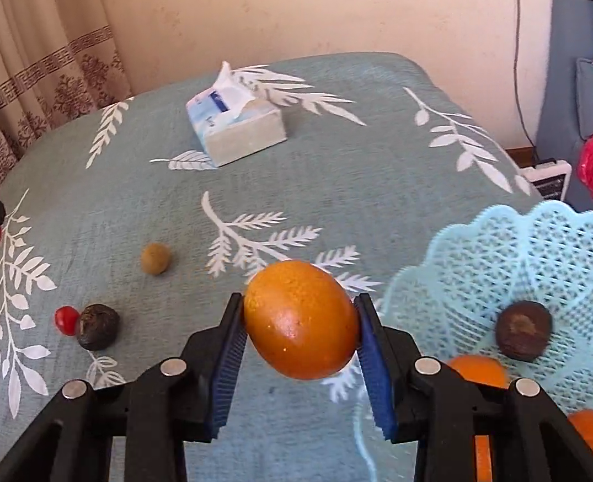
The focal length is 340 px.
* **closer to camera (the spot at pixel (464, 61) vs the dark brown fruit near (99, 326)):** the dark brown fruit near (99, 326)
* **farther item, the spot at pixel (549, 68) vs the tan round fruit near (156, 258):** the spot at pixel (549, 68)
* **range to the small red fruit near (67, 319):** 23.5 cm
* **camera distance the spot at pixel (343, 176) minus the spot at pixel (393, 274):** 8.1 cm
* **more distant of the spot at pixel (49, 20) / the spot at pixel (551, 375):** the spot at pixel (49, 20)
